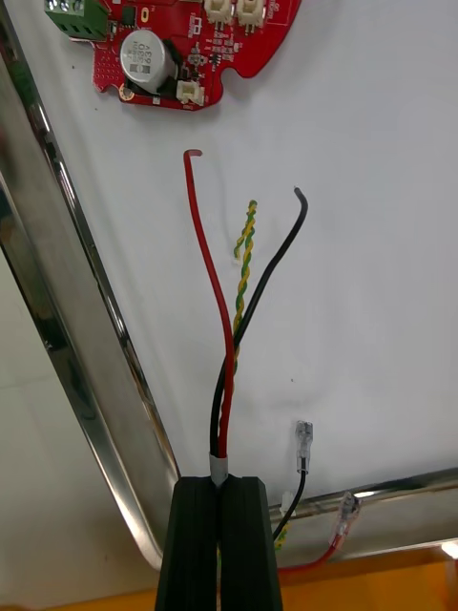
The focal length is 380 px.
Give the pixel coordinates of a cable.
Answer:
[226, 401]

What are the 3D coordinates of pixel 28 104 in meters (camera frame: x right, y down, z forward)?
(-0.074, -0.077, 0.143)

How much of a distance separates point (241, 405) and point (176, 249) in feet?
0.269

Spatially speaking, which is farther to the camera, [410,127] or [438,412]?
[438,412]

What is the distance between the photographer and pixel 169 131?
150 millimetres

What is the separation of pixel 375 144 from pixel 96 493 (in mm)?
225

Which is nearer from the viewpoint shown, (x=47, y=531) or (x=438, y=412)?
(x=438, y=412)

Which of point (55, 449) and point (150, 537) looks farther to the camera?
point (55, 449)

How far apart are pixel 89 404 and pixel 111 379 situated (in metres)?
0.013

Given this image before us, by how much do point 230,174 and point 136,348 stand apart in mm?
90

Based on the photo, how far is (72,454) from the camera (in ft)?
0.670

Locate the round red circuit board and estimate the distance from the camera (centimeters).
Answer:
(181, 48), 13.3 centimeters

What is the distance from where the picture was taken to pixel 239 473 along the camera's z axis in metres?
0.197

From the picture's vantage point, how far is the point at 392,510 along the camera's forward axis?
0.184 m

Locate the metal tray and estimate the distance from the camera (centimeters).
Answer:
(76, 381), 15.3 centimeters

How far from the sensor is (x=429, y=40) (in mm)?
137

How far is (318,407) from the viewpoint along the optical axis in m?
0.184

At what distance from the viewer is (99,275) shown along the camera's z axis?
16.6cm

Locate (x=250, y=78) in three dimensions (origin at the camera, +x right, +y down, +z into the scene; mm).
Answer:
(11, -87, 143)

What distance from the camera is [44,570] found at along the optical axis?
231 millimetres
